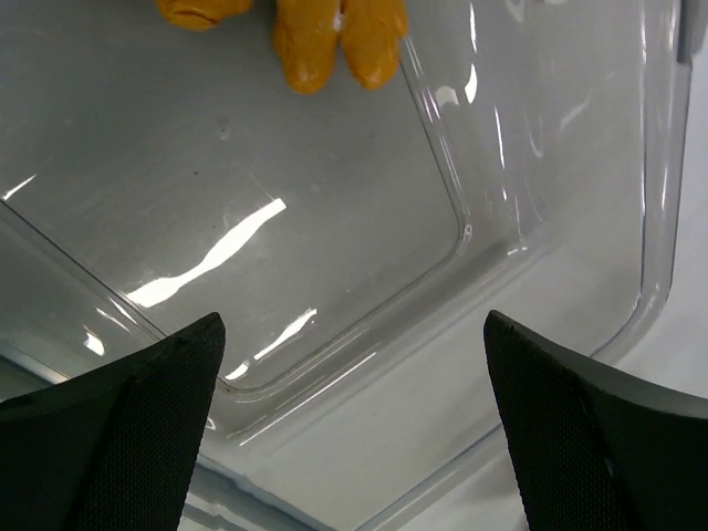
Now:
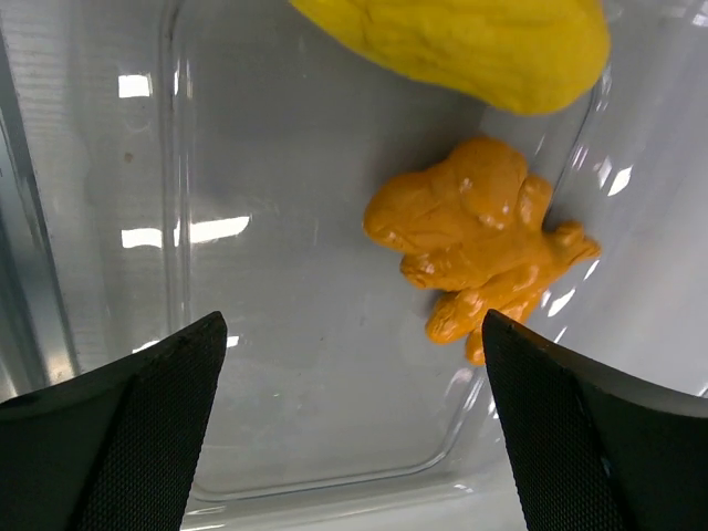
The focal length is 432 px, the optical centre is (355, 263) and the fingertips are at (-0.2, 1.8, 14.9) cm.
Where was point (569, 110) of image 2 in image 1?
out of view
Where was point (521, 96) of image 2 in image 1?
out of view
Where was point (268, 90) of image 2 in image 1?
out of view
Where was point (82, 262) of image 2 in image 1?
out of view
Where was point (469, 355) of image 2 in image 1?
[362, 80]
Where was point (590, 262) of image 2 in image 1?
out of view
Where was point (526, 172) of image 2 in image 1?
out of view
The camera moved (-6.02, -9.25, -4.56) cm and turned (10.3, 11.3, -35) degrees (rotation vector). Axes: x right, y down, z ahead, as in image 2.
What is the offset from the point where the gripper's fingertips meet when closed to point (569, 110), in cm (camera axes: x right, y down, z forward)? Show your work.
Same point in image 1: out of view, so can't triangulate
Estimated depth ≈ 19.2 cm
Right of the camera = (x - centre x) · depth / focal length = (569 - 355) · 19.2 / 432 = 9.5 cm
Down from the camera = (y - centre y) · depth / focal length = (110 - 263) · 19.2 / 432 = -6.8 cm
Offset = (right, down, depth) - fingertips = (9.5, -6.8, 19.2) - (-0.2, 1.8, 14.9) = (9.7, -8.6, 4.3) cm
Between the fingers? no
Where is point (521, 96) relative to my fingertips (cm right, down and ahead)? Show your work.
Same point in image 1: out of view, so can't triangulate
Estimated depth ≈ 14.7 cm
Right of the camera = (x - centre x) · depth / focal length = (521 - 355) · 14.7 / 432 = 5.6 cm
Down from the camera = (y - centre y) · depth / focal length = (96 - 263) · 14.7 / 432 = -5.7 cm
Offset = (right, down, depth) - fingertips = (5.6, -5.7, 14.7) - (-0.2, 1.8, 14.9) = (5.8, -7.5, -0.2) cm
Between the fingers? no
